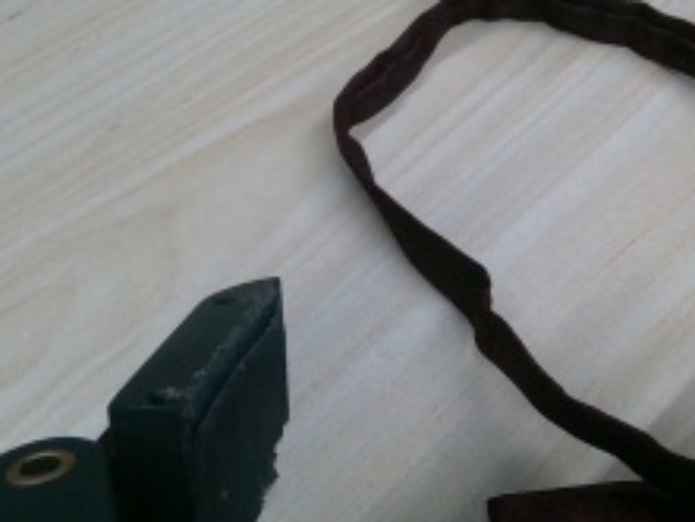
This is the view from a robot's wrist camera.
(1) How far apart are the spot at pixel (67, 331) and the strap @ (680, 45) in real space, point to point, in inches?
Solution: Roughly 6.9 in.
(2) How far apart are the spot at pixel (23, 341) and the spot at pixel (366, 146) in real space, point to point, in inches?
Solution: Roughly 3.7 in.
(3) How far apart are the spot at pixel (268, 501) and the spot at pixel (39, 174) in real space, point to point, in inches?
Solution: Roughly 4.2 in.
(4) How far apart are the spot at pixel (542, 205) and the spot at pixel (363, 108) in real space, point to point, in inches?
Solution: Roughly 2.2 in.
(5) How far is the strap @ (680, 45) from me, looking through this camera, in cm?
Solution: The strap @ (680, 45) sits about 18.3 cm away.
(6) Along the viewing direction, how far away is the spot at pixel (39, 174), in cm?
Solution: The spot at pixel (39, 174) sits about 19.0 cm away.
